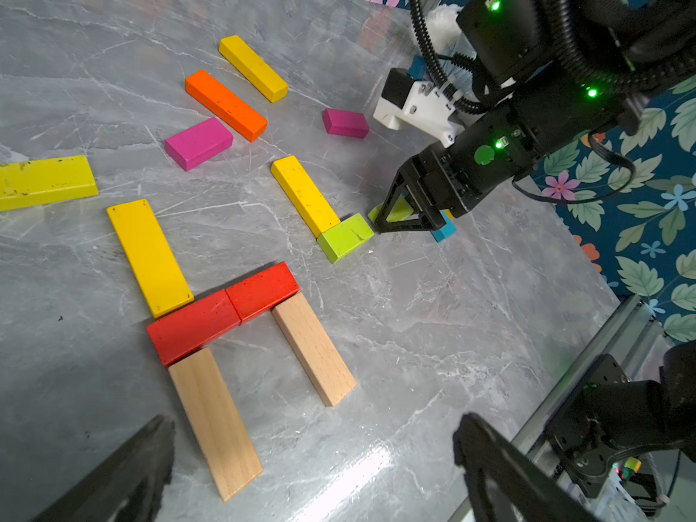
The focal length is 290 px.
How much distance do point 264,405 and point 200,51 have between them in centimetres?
38.2

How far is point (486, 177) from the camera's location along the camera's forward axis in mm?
266

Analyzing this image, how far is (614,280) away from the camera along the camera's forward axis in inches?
23.58

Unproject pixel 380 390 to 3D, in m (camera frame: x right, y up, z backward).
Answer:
(0.028, -0.113, -0.274)

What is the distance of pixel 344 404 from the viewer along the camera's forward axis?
0.829ft

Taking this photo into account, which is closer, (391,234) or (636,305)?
(391,234)

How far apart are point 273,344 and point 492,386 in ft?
0.826

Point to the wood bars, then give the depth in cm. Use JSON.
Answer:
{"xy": [215, 419], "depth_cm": 19.1}

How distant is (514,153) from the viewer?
246 mm

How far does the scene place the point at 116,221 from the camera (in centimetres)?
21.0

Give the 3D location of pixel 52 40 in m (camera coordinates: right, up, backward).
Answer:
(-0.288, 0.202, -0.260)

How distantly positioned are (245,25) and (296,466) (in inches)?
19.91

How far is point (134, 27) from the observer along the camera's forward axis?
312mm

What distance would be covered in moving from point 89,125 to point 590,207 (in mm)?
771

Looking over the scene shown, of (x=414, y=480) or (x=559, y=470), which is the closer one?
(x=414, y=480)

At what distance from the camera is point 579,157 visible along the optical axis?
0.585 metres

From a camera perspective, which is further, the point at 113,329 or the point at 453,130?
the point at 453,130

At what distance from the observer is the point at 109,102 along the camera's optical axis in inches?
10.28

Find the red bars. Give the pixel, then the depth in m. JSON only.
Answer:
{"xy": [224, 312], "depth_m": 0.222}
